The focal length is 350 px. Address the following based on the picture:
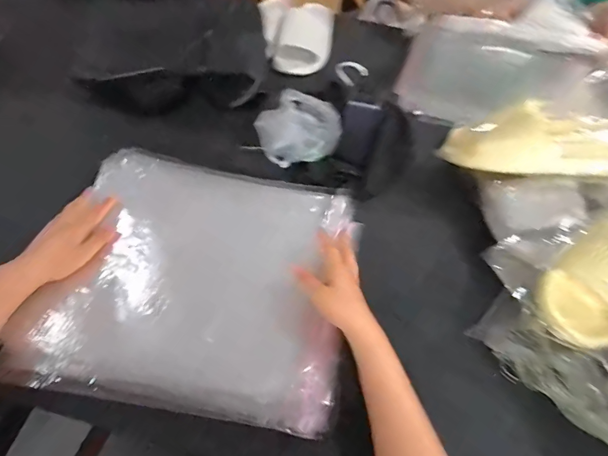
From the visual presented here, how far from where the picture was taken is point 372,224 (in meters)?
0.576

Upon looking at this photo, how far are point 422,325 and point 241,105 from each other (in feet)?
1.738

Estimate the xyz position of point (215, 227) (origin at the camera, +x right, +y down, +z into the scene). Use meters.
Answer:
(-0.128, 0.000, 0.513)

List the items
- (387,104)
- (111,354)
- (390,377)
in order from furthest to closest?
(387,104)
(111,354)
(390,377)

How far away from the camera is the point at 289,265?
46.2cm

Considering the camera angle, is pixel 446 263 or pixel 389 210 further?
pixel 389 210

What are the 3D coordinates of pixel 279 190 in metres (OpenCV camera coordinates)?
(-0.037, -0.057, 0.546)

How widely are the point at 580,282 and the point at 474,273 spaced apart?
11.9 cm

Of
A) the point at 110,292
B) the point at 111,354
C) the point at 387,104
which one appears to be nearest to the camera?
the point at 111,354

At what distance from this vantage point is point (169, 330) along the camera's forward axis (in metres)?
0.423

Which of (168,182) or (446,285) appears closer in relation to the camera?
(446,285)

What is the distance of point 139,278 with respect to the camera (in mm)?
459

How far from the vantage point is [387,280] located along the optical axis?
546 millimetres

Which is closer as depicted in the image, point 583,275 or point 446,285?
point 583,275

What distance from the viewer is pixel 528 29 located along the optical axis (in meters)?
0.644

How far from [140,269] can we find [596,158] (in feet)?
2.060

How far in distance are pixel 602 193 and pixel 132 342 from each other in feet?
2.086

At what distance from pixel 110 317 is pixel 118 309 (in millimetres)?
12

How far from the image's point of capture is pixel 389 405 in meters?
0.354

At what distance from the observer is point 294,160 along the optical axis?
1.887ft

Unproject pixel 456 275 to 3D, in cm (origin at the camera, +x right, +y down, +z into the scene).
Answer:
(21.6, 7.0, 49.9)

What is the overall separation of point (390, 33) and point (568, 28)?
0.347 m

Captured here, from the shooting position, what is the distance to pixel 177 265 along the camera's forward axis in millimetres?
473
